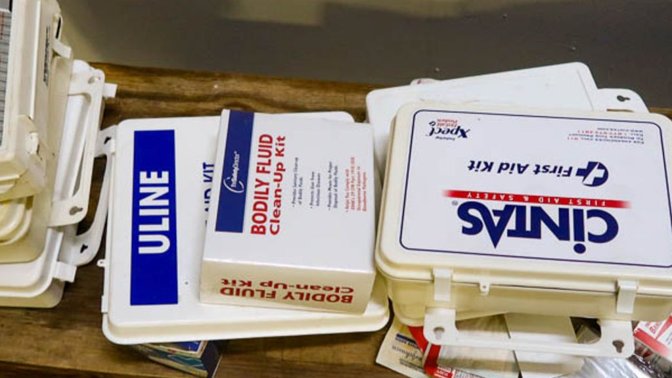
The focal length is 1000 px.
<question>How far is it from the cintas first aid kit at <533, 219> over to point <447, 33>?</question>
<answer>444 mm</answer>
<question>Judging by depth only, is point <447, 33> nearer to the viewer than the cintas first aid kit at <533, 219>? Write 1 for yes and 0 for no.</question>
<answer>0</answer>
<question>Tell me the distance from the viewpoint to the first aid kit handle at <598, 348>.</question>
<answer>800 mm</answer>
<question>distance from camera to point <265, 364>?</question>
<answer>917 mm</answer>
